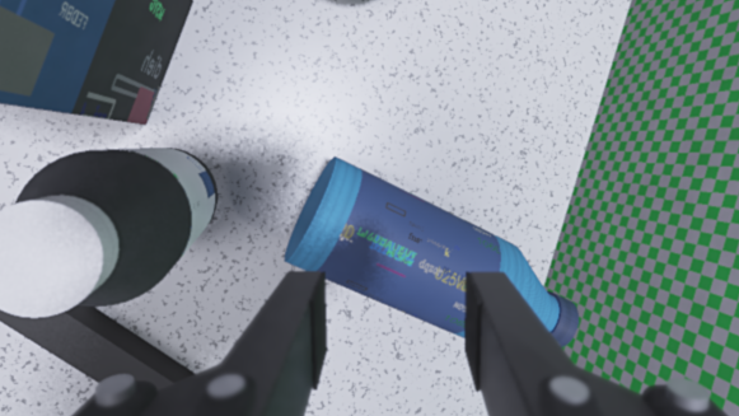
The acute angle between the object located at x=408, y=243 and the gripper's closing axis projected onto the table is 27 degrees.
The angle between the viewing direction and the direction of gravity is 14 degrees.
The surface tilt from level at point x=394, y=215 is 33 degrees.
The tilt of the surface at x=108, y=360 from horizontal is 0 degrees.
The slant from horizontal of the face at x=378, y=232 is 11 degrees.
